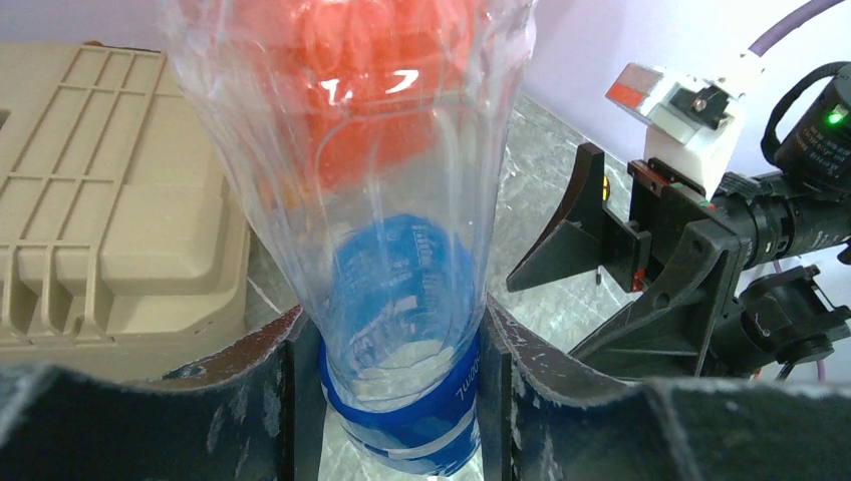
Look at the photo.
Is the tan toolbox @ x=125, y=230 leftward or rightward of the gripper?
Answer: Left!
